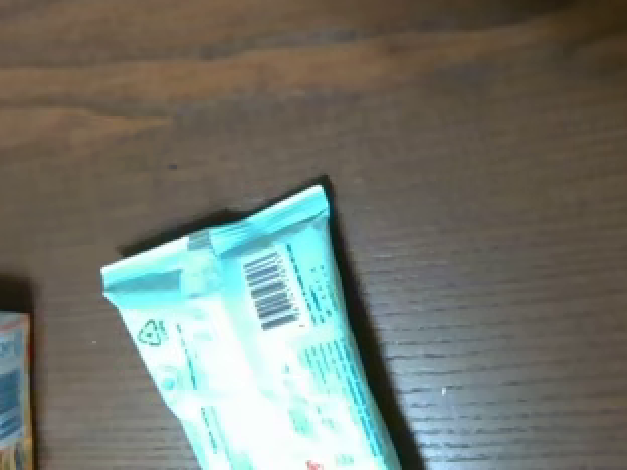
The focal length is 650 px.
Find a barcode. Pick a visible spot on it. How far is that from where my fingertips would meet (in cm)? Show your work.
Where the fingertips would meet: pixel (298, 458), depth: about 9.5 cm
Barcode: pixel (262, 270), depth: about 21.5 cm
Ahead = object depth - fingertip depth = 21.5 - 9.5 = 12.0 cm
Right of the fingertips: about -1.2 cm
Down from the fingertips: about -1.8 cm
Straight-line distance = sqrt(ahead^2 + right^2 + down^2) = sqrt(12.0^2 + (-1.2)^2 + (-1.8)^2) = 12.2 cm
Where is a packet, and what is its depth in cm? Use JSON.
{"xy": [228, 298], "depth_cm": 21.4}
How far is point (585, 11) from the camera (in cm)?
19.8
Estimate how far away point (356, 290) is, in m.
0.22
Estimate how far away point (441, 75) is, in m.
0.21
